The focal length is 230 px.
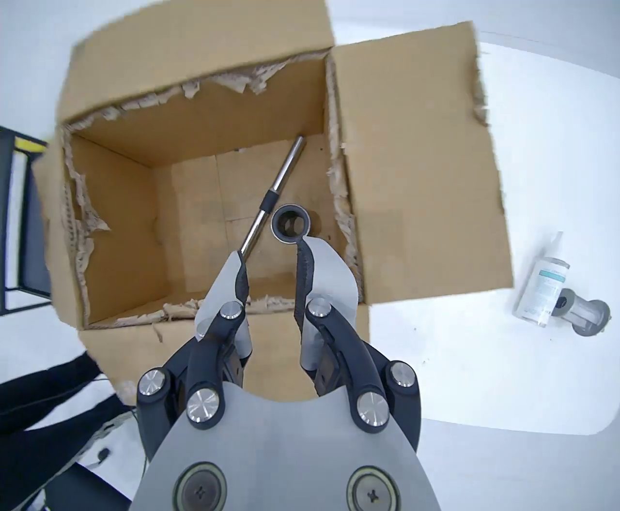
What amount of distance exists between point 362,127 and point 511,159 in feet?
0.984

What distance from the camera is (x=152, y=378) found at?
0.071 metres

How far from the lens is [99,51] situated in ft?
0.773

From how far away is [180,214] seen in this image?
0.388 m

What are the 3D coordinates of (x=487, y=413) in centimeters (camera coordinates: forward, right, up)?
(33.7, 31.2, -26.5)

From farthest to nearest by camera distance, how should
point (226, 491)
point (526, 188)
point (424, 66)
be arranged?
point (526, 188), point (424, 66), point (226, 491)

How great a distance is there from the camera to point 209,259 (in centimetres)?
38.8

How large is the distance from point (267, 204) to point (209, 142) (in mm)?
120

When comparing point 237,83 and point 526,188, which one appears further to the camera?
point 526,188

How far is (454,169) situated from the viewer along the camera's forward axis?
0.618 feet

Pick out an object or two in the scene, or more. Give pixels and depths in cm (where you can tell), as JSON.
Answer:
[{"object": "short dark metal sleeve", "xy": [290, 223], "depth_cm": 32.8}, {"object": "dark band", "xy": [269, 202]}]

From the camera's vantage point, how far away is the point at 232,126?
0.982ft

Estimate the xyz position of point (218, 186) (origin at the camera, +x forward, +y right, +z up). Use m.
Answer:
(0.379, -0.124, 0.102)

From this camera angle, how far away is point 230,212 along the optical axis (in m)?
0.379

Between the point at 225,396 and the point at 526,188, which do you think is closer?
the point at 225,396

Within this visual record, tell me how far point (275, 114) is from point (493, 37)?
39.0 centimetres

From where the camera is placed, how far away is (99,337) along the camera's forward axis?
0.775 feet

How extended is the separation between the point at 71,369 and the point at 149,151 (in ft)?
3.220
